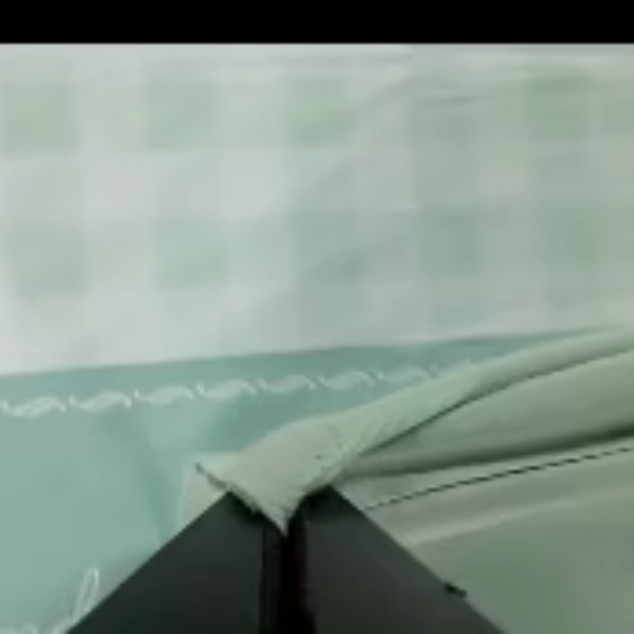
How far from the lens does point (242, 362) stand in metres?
0.484

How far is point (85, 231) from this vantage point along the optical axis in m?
0.476

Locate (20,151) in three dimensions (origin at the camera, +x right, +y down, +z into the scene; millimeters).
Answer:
(-160, -89, 474)

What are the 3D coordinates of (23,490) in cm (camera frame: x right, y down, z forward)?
(-15.4, 9.1, 45.2)

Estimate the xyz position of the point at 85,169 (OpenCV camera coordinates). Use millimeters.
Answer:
(-126, -81, 481)

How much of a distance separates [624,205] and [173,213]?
0.906ft

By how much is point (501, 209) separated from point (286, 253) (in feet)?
0.440

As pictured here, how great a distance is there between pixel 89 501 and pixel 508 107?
33.6 centimetres

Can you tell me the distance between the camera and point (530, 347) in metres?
0.519

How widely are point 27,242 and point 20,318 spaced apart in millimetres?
42

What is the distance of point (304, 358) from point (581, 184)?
0.672ft

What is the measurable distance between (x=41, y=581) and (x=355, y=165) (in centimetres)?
28.8

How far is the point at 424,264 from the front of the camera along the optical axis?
51.5 centimetres

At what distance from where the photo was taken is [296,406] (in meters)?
0.488

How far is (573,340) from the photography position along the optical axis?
0.523 metres

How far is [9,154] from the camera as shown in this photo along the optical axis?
472 millimetres

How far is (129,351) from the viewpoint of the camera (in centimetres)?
47.2

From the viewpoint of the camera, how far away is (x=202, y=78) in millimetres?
502
